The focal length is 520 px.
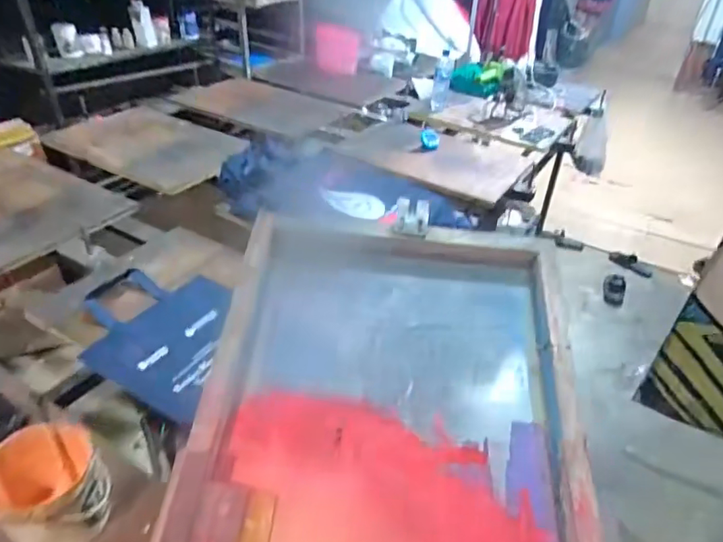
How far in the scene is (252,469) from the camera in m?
0.58

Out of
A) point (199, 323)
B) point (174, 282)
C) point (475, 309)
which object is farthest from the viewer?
point (174, 282)

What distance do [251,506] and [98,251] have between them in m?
0.95

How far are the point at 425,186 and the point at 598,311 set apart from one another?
1.64 meters

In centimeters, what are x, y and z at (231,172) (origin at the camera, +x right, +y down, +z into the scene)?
(-35.5, -26.7, 143.7)

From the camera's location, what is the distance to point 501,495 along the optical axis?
57.7 centimetres

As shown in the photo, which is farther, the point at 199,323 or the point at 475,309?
the point at 199,323

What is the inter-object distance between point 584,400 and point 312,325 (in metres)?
1.99

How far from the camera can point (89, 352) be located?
999 millimetres

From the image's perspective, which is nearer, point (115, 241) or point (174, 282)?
point (174, 282)

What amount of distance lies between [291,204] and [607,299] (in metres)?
1.90

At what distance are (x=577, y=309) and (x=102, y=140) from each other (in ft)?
7.60

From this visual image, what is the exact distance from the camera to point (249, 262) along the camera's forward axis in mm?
763

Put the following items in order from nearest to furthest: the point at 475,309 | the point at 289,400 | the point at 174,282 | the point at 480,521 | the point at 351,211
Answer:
the point at 480,521, the point at 289,400, the point at 475,309, the point at 174,282, the point at 351,211

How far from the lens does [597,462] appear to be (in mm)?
2198

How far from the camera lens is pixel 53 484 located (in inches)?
27.61

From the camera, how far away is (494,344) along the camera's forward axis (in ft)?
2.31

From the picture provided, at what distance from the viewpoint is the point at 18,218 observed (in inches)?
52.77

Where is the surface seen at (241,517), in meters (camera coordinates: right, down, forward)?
(-0.125, 0.258, 0.536)

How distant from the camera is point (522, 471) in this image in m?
0.59

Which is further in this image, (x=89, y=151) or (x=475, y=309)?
(x=89, y=151)

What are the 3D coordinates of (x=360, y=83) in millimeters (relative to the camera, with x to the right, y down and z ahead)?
(-1, -894, 2507)

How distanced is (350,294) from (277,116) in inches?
77.69
